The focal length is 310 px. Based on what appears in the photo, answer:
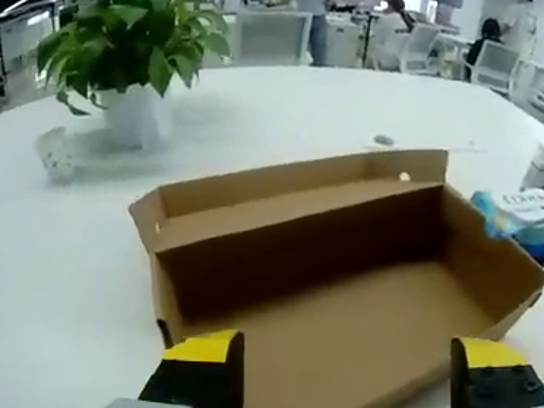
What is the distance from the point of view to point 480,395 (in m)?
0.054

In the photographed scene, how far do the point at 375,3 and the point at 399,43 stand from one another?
863 mm

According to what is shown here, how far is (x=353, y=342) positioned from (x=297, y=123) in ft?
1.533

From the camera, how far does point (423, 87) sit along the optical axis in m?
0.888

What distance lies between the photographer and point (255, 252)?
0.259m

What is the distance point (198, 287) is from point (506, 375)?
0.239 meters

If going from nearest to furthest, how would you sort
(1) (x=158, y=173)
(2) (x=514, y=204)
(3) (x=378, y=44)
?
(2) (x=514, y=204), (1) (x=158, y=173), (3) (x=378, y=44)

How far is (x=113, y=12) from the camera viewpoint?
0.339 meters

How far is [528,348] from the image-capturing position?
0.207m

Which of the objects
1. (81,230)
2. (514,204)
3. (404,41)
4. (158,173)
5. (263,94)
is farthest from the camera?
(404,41)

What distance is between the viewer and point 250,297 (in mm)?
287

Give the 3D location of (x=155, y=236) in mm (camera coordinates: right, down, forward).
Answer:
(-106, 28, 267)

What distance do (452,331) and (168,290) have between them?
25.6cm

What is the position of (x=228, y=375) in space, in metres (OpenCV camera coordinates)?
(-0.015, 0.050, 0.082)

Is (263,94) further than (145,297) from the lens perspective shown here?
Yes

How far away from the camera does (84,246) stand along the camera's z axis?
14.07 inches

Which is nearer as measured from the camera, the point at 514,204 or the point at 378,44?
the point at 514,204

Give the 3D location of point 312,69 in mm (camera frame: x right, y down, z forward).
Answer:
(121, -457, 981)

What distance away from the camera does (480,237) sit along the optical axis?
0.248 metres

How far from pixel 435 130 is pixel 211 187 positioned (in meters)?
0.503

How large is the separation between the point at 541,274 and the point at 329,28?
10.234 feet

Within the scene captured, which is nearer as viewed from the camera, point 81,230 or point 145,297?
point 145,297

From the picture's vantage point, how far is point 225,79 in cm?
88.9
